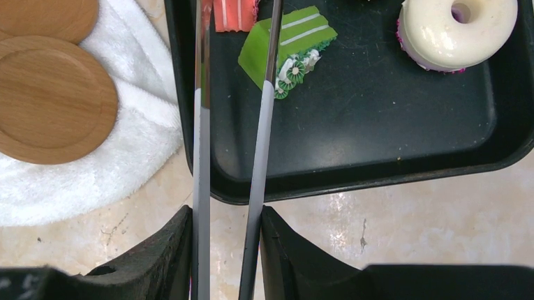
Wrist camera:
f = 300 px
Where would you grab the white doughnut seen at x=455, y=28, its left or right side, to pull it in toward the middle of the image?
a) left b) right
a) left
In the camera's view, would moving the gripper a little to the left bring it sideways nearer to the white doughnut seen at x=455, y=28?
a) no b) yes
a) no
